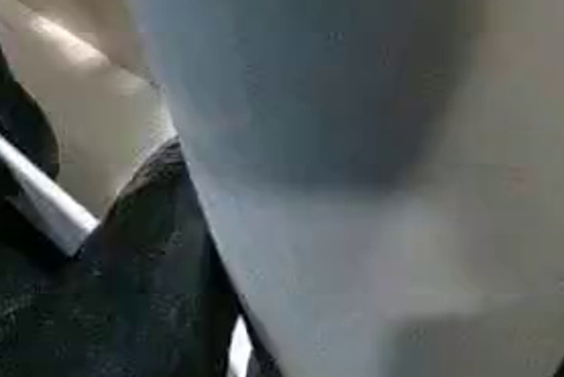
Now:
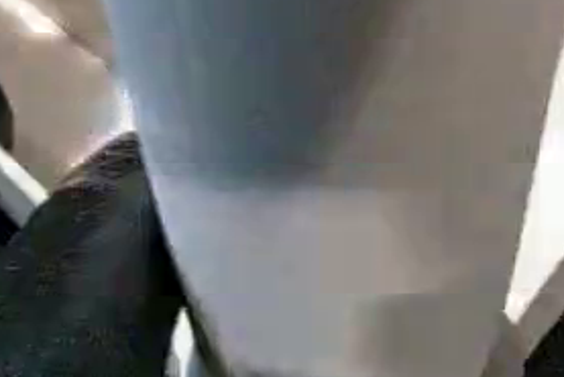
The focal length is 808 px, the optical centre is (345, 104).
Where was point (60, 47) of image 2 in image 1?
[102, 72]
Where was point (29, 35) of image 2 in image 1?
[70, 61]
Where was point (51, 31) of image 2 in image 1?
[92, 56]
